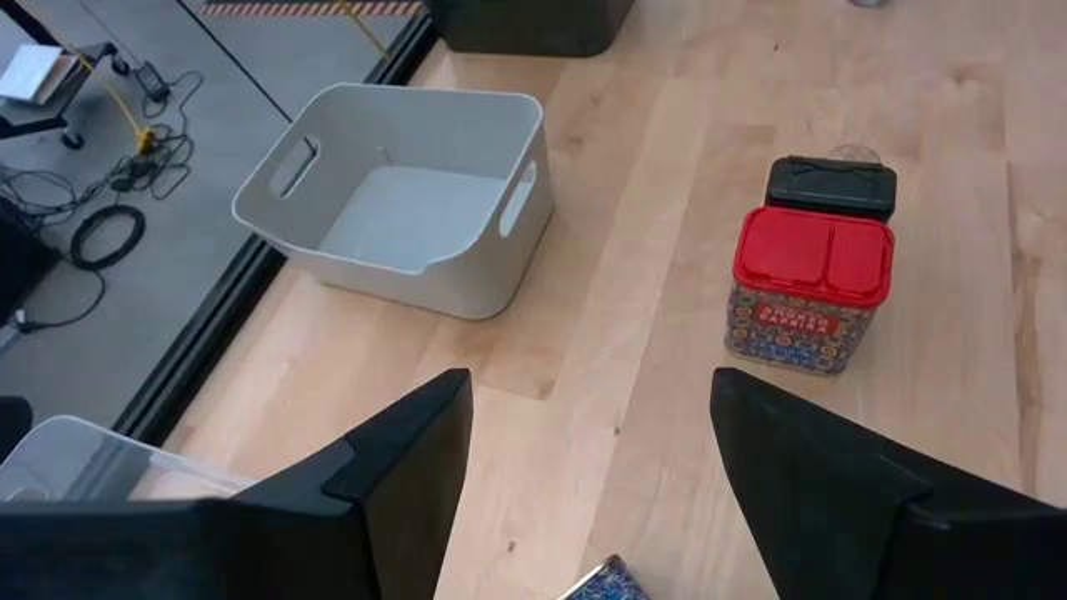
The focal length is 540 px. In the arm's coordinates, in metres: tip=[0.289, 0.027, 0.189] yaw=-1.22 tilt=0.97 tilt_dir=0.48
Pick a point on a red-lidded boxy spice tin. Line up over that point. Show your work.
Red-lidded boxy spice tin: pixel (812, 259)
Spot straight below the gripper: (633, 563)
Offset right in the image ≈ 0.096 m
Offset up in the image ≈ 0.110 m
Image right, in the arm's axes = (cos(yaw), sin(yaw)) = (cos(-1.22), sin(-1.22)) = (0.344, -0.939)
Image up, in the arm's axes = (-sin(yaw), cos(yaw)) = (0.939, 0.344)
Move = offset right · image right + offset up · image up = 0.096 · (0.344, -0.939) + 0.110 · (0.939, 0.344) = (0.136, -0.052) m
Target = tip + move = (0.289, 0.027) + (0.136, -0.052) = (0.425, -0.025) m
Distance to move = √(0.136² + (-0.052)²) = 0.146 m
Already lined up (within 0.02 m)? 0.146 ≥ 0.02, so no
